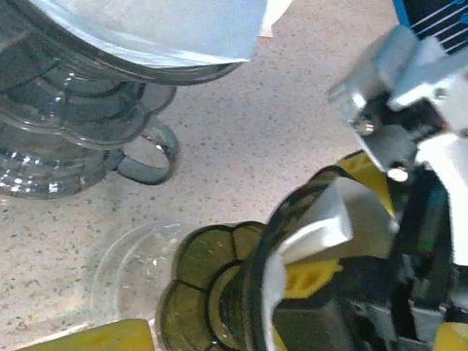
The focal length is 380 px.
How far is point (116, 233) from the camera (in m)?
0.268
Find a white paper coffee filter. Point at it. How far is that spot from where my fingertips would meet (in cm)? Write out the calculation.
Where the fingertips would meet: at (291, 341), depth ≈ 9.3 cm
White paper coffee filter: at (160, 18), depth ≈ 11.1 cm
Ahead = object depth - fingertip depth = 11.1 - 9.3 = 1.8 cm
Right of the fingertips ≈ -3.9 cm
Down from the fingertips ≈ -8.9 cm
Total distance = √(ahead² + right² + down²) = √(1.8² + (-3.9)² + (-8.9)²) = 9.9 cm
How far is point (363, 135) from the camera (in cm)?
12.1
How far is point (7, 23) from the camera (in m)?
0.114
